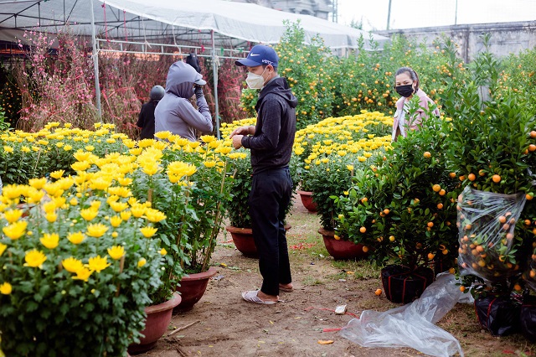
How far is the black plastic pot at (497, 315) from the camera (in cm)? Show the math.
Edge pixels: (474, 308), (520, 308)
True span ≈ 31.5 cm
Apparent span = 520 - 474 = 46 px
Focal length ≈ 550 px
Depth = focal length · true span / apparent span = 550 · 31.5 / 46 = 376.6 cm
